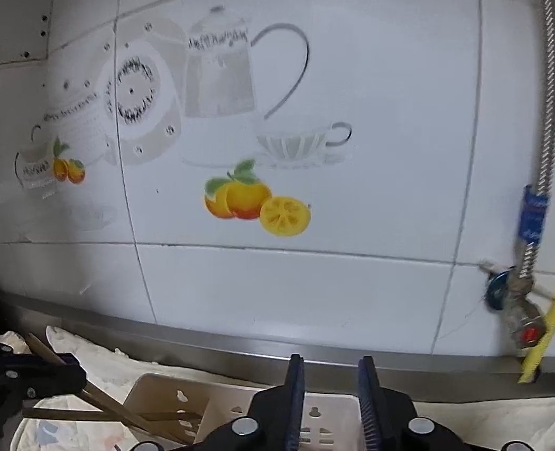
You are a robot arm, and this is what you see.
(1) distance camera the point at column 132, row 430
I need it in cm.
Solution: About 20.9 cm.
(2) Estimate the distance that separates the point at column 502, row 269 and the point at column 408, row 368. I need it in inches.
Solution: My estimate is 5.5 in.
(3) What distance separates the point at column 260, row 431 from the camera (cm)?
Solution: About 7.2 cm from the camera.
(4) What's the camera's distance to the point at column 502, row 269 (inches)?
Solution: The depth is 9.7 in.
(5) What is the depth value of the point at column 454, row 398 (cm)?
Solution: Estimated at 28.0 cm.
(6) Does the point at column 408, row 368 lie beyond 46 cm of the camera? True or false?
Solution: false
